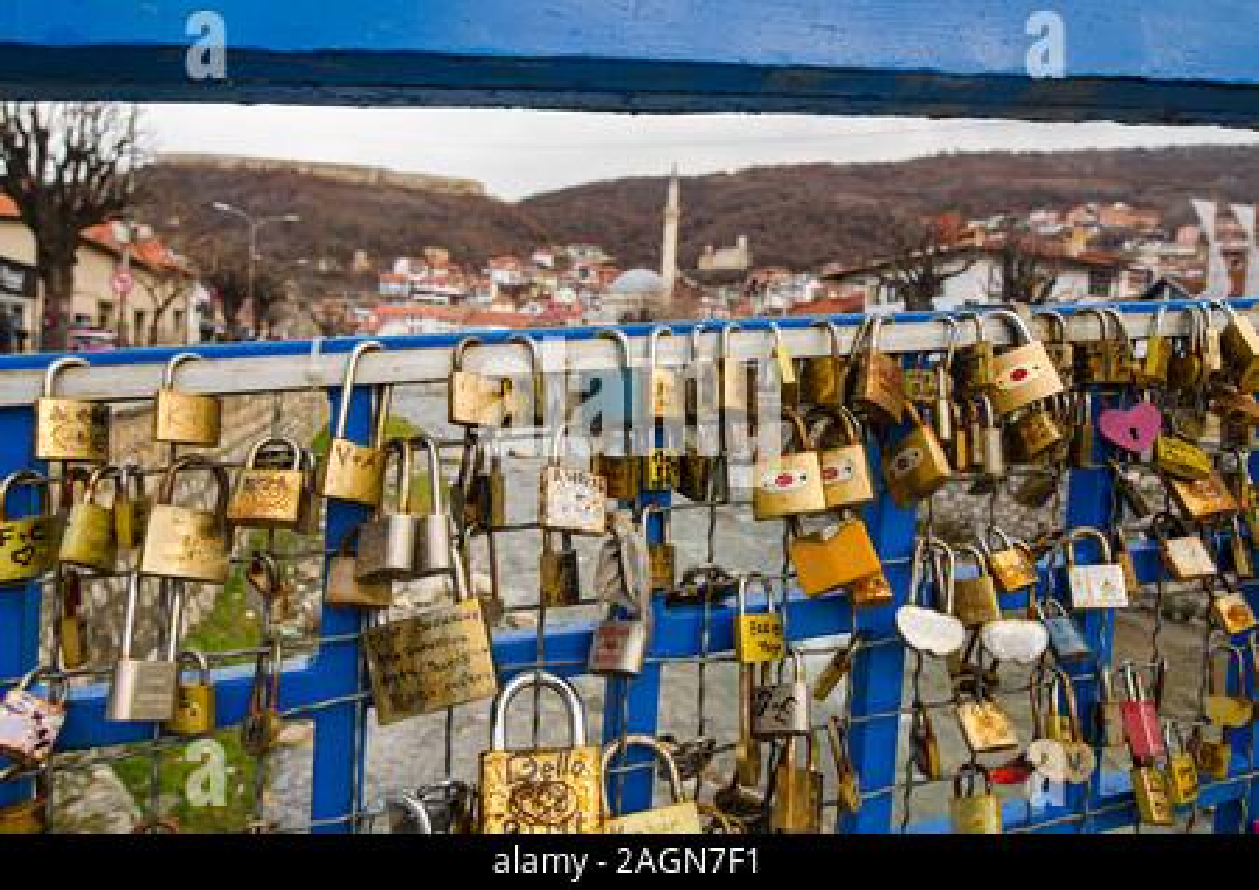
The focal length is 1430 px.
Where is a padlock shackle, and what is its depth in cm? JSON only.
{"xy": [351, 384], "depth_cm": 79.5}
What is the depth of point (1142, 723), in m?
1.016
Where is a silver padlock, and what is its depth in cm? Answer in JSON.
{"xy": [146, 673], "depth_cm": 75.9}
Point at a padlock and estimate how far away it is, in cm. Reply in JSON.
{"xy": [432, 656], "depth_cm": 79.0}
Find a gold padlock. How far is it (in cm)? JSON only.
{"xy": [353, 457], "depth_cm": 78.6}
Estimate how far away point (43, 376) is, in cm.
75.2
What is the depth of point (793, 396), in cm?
90.9
